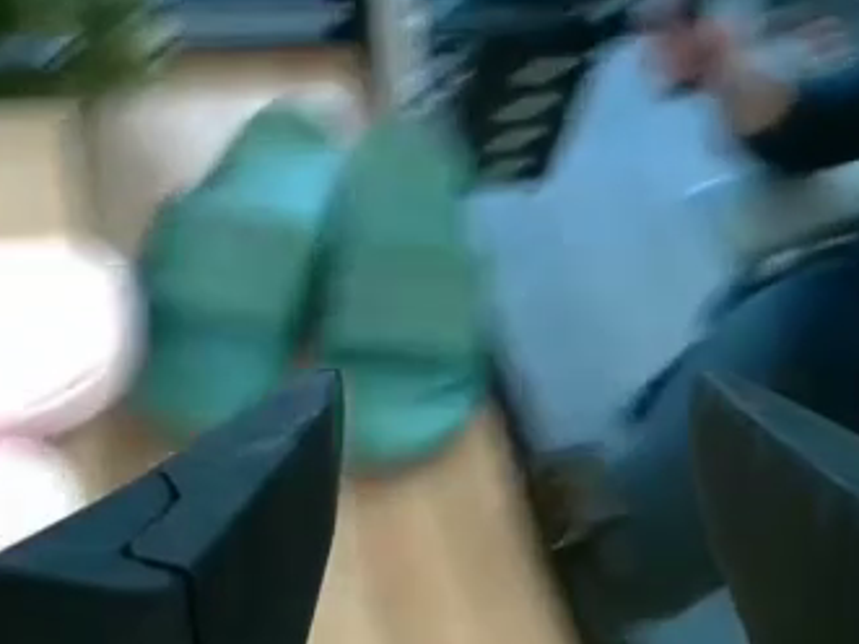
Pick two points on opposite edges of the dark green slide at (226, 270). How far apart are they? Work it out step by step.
True size ≈ 9.7 cm
Edge pixels: (144, 252), (308, 289)
Size in pixels = √((308 − 144)² + (289 − 252)²) = 168 px
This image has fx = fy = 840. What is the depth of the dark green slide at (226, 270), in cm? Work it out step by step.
Distance from the camera = focal length × true size / size in pixels = 840 × 9.7 / 168 = 48.5 cm
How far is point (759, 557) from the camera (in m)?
0.09
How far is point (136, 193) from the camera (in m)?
0.58
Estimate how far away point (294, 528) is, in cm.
8.3
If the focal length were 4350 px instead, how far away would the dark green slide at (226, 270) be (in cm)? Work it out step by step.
Distance from the camera = focal length × true size / size in pixels = 4350 × 9.7 / 168 = 251.2 cm
